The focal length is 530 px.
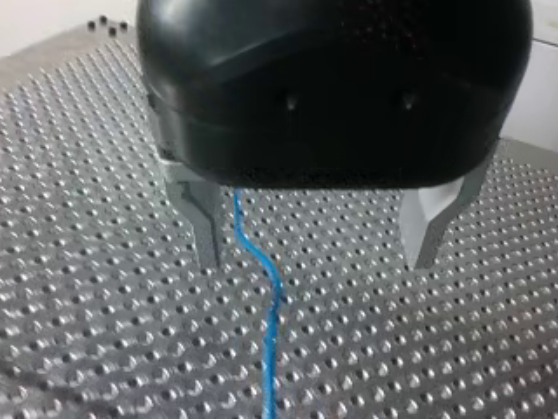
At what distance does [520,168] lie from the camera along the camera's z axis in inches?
24.31

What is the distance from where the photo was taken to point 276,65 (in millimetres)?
77

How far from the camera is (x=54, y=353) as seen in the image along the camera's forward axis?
0.961ft

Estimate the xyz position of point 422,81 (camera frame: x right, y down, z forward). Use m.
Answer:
(0.022, -0.019, 0.080)

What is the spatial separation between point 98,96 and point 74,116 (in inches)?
2.00

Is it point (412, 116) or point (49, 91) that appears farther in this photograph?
point (49, 91)

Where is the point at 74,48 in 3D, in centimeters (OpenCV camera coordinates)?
(-24.4, -19.2, 63.4)

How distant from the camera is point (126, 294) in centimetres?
33.9

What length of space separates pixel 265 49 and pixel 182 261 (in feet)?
1.02

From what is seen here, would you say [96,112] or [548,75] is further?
[548,75]

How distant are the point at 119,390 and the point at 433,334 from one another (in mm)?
210

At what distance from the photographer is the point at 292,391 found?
0.30 m

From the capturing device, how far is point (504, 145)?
0.66 m

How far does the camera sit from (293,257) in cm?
40.3

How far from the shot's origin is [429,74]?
0.08m

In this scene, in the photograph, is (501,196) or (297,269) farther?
(501,196)

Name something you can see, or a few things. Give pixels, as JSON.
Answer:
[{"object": "blue cable", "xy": [276, 295]}]

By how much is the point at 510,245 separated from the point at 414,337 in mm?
169
